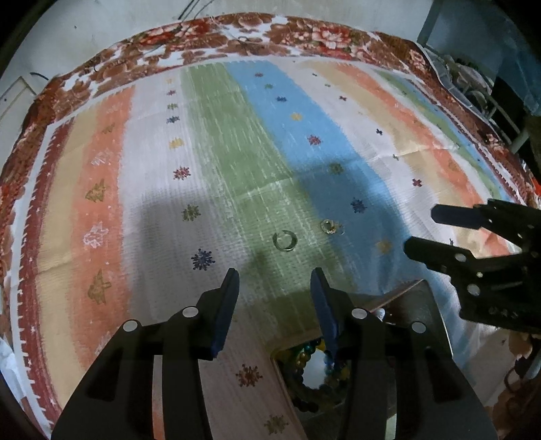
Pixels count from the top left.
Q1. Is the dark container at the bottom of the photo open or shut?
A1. Open

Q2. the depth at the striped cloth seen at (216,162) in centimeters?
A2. The striped cloth seen at (216,162) sits about 24.6 centimeters away.

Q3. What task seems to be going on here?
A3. The robot seems to be picking up small pieces of jewelry from a cloth and putting them in a container.

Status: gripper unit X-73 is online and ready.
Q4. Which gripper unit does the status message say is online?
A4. The status message says gripper unit X-73 is online.

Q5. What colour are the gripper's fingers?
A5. Black

